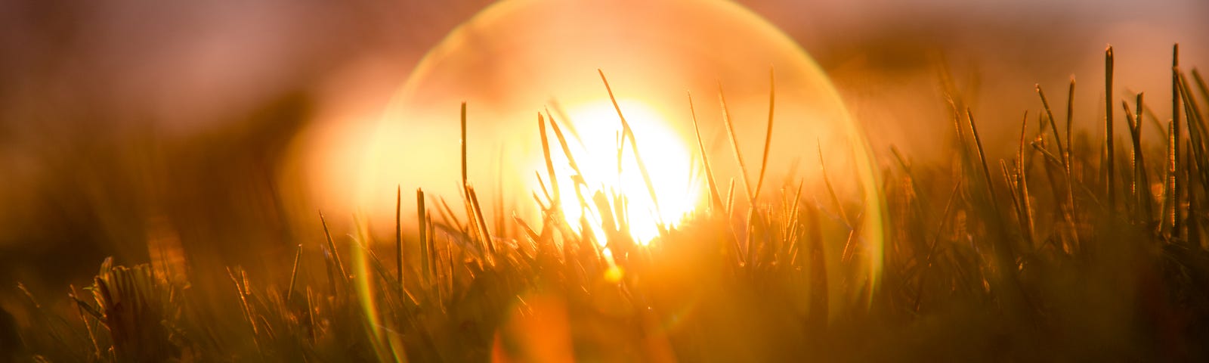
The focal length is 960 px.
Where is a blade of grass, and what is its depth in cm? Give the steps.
Pixel: (1109, 130)
Edges: (1108, 48), (1111, 209)
Apparent span = √((1111 − 1108)² + (209 − 48)²) = 161 px
True span ≈ 4.0 cm
Depth = focal length × true span ÷ apparent span = 960 × 4.0 ÷ 161 = 23.9 cm
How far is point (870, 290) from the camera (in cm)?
25.4
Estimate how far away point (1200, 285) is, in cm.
22.7
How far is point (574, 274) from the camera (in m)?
0.27
